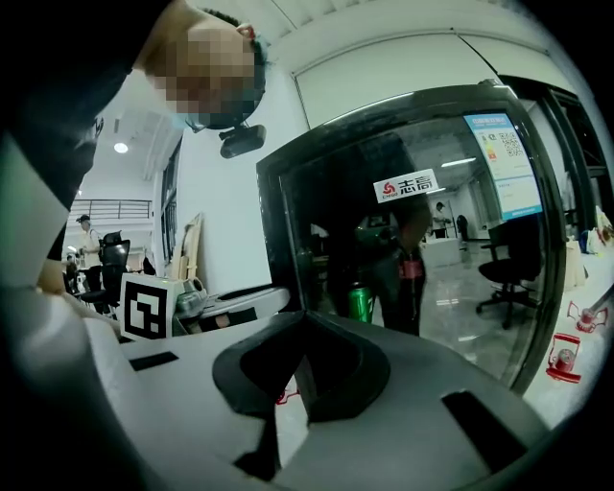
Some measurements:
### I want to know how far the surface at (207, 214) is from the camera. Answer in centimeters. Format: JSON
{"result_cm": 129.9}

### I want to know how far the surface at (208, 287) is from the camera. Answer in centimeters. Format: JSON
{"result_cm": 136.5}

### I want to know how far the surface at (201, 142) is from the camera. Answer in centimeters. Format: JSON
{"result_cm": 141.6}

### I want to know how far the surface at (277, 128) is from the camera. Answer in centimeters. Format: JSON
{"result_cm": 84.2}

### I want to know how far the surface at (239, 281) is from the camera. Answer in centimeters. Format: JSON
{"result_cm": 109.7}

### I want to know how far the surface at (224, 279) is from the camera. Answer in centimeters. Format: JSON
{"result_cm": 120.4}

